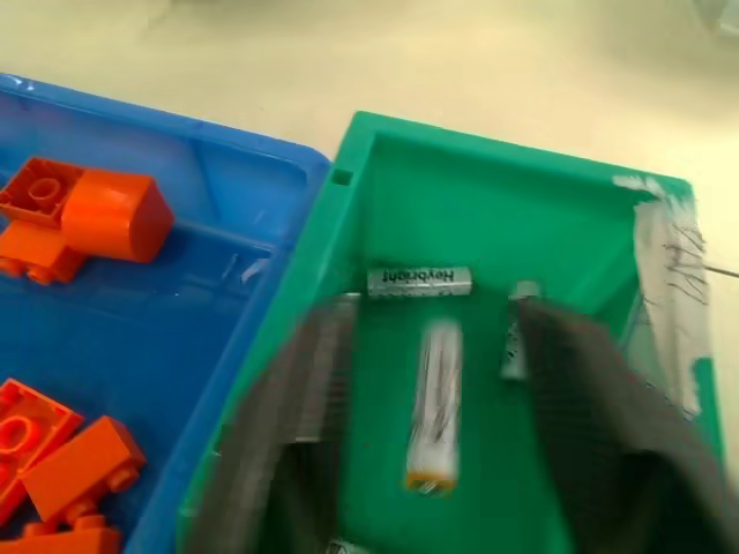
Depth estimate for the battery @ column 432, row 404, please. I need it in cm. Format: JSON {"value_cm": 16.8}
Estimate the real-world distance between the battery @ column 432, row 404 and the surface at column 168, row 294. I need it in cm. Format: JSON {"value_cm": 12.8}
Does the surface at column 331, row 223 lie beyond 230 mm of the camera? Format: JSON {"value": false}
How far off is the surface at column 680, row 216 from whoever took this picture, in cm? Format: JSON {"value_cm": 15.0}
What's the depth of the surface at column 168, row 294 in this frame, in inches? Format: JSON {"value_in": 8.2}
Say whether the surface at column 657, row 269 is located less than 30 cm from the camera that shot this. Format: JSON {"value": true}
